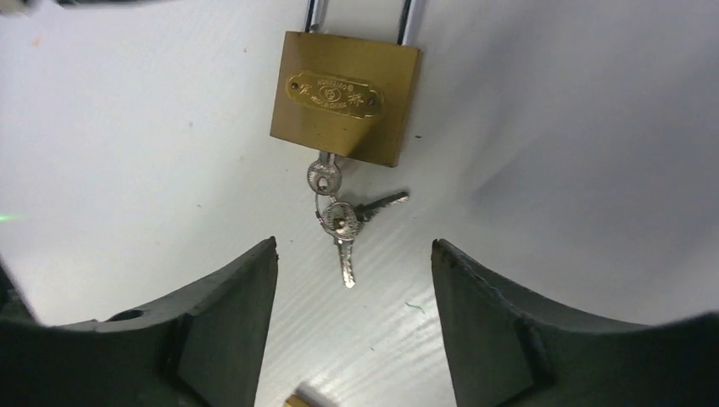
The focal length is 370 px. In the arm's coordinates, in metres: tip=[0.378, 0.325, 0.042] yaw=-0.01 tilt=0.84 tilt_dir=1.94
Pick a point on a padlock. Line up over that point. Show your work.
Padlock: pixel (348, 76)
Going straight down, the gripper lands at: (380, 231)
Offset right in the picture ≈ -0.009 m
Offset up in the picture ≈ 0.070 m
Picture right, in the arm's axes = (cos(yaw), sin(yaw)) = (cos(-0.01), sin(-0.01)) = (1.000, -0.010)
Picture up, in the arm's axes = (-sin(yaw), cos(yaw)) = (0.010, 1.000)
Move = offset right × picture right + offset up × picture up = -0.009 × (1.000, -0.010) + 0.070 × (0.010, 1.000) = (-0.008, 0.070) m
Goal = tip + move = (0.378, 0.325) + (-0.008, 0.070) = (0.370, 0.395) m
Distance to move = √((-0.008)² + 0.070²) = 0.070 m
Already lined up (within 0.02 m)? 0.070 ≥ 0.02, so no
